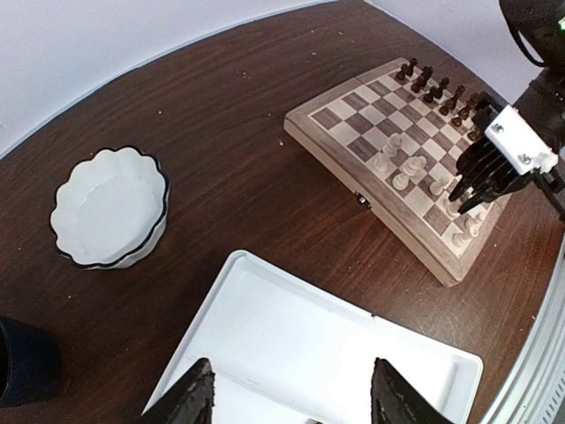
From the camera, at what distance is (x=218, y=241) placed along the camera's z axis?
302 mm

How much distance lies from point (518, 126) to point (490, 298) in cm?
24.2

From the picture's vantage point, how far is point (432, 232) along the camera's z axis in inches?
12.04

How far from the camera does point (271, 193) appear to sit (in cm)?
33.3

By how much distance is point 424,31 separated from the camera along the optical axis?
598mm

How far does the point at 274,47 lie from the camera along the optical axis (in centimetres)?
46.1

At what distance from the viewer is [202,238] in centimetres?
30.1

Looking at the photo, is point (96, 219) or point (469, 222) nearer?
point (96, 219)

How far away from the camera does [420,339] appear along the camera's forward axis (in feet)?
0.78

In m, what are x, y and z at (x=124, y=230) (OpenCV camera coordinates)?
(-0.179, 0.010, 0.286)

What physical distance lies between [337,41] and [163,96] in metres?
0.34

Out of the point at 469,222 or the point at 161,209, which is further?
the point at 469,222

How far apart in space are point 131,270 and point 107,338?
7.6cm

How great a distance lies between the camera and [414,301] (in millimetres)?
295

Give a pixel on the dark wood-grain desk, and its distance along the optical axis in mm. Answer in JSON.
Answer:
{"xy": [238, 124], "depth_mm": 372}

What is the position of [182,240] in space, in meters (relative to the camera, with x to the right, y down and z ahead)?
(-0.113, 0.021, 0.297)

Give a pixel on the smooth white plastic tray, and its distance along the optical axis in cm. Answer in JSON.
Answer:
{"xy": [301, 309], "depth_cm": 27.7}

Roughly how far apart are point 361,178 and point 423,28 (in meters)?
0.57

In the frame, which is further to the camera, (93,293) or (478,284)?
(478,284)

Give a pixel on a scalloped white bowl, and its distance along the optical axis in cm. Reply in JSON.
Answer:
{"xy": [110, 208], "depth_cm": 29.4}
